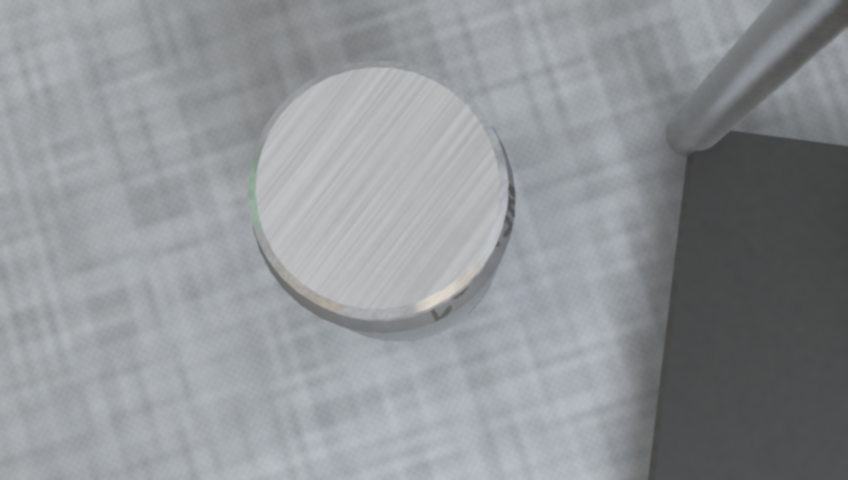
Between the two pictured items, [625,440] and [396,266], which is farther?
[625,440]

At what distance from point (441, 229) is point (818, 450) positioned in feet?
0.500

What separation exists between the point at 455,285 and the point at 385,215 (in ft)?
0.068

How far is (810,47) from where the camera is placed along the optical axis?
243mm

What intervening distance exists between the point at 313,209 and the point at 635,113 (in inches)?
5.67

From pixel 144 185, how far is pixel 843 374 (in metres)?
0.212

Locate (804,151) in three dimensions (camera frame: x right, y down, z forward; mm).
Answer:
(110, -26, 356)

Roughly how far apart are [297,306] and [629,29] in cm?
13.0

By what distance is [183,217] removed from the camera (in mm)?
370

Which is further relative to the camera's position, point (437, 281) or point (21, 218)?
point (21, 218)

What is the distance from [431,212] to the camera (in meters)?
0.259

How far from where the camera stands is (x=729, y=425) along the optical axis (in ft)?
1.143

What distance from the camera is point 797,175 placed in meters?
0.355

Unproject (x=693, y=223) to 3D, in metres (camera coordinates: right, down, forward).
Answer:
(0.078, -0.005, 0.355)

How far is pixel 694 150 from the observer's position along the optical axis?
1.171 ft

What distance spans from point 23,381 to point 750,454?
213 mm

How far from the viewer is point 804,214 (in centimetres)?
35.4

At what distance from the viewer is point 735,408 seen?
349 mm

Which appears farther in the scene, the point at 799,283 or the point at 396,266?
the point at 799,283

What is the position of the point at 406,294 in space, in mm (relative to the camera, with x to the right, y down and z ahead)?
(-4, 11, 257)

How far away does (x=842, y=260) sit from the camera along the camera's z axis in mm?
353
